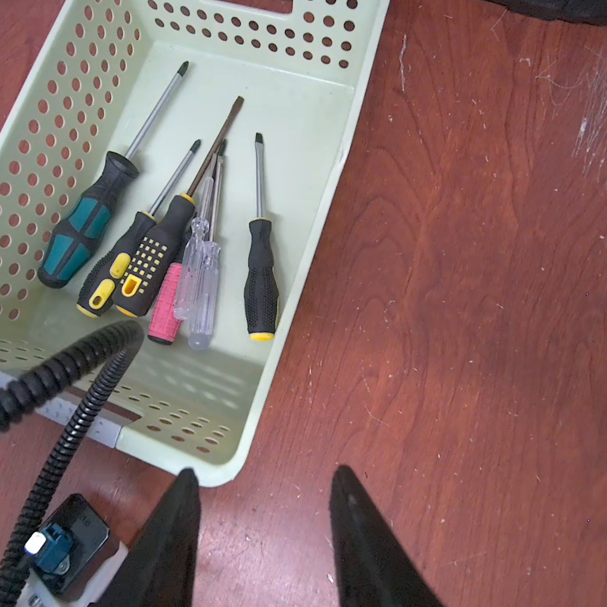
Q: The black-and-yellow screwdriver at [259, 291] within 100 millimetres of the fingers' ends? (Y/N)
A: N
